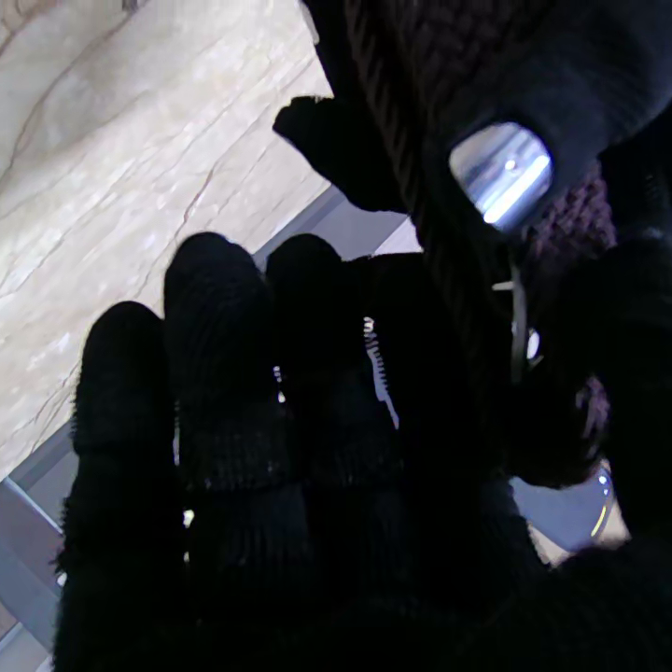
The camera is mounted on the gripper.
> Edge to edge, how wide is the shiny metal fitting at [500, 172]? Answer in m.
0.013 m
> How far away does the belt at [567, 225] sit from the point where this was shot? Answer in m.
0.089 m
